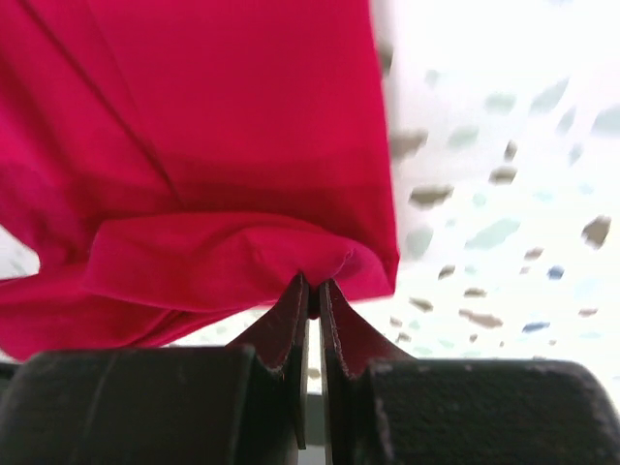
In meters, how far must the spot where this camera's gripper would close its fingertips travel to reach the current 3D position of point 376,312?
0.104

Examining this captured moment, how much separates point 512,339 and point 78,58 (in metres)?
0.276

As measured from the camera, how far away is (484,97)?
0.143 metres

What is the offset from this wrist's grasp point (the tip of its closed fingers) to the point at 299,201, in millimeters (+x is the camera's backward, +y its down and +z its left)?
(-26, -35, 7)

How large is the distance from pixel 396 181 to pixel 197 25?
10.1 centimetres

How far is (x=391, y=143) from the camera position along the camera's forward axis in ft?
0.525

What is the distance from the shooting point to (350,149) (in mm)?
158

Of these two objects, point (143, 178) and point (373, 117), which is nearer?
point (373, 117)

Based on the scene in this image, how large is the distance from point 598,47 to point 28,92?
0.218 metres

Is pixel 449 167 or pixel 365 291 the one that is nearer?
pixel 449 167

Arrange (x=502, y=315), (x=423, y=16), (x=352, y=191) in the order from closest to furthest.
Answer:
(x=423, y=16), (x=352, y=191), (x=502, y=315)

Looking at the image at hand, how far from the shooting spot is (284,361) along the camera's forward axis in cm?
6.7

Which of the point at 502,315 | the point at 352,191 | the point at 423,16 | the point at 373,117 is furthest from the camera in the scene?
the point at 502,315

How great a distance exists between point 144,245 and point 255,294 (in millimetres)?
48

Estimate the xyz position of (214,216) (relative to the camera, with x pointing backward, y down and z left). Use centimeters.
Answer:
(-16.1, -0.9, 4.4)

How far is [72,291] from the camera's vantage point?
17.1 cm

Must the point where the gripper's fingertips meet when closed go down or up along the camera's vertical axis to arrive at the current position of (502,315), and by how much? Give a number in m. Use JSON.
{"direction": "down", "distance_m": 0.029}

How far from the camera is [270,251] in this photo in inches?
5.60

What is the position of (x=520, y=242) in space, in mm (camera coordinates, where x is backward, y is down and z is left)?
(-189, 2, -101)

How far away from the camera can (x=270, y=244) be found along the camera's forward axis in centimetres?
14.2

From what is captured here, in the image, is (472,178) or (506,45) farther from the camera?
(472,178)

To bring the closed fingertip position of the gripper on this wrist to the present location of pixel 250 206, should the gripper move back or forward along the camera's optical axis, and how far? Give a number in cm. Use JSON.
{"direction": "forward", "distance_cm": 3.2}

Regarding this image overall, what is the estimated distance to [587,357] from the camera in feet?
0.820

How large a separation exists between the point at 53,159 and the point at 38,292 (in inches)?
2.42

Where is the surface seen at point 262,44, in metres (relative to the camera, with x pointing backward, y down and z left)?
(-0.135, -0.070, 0.020)

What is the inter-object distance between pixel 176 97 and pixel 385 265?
0.396 ft

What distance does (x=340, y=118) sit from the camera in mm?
150
